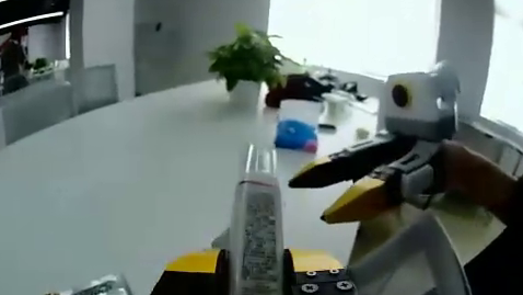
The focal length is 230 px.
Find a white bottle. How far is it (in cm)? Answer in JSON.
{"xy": [255, 226], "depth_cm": 11.9}
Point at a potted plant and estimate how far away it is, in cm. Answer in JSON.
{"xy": [245, 61], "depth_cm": 90.2}
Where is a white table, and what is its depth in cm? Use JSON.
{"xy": [92, 199], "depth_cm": 41.6}
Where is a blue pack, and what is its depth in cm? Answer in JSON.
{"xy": [294, 135], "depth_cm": 67.0}
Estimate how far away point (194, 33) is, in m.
2.49
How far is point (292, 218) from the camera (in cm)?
42.3
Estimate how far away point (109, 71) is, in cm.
160.1
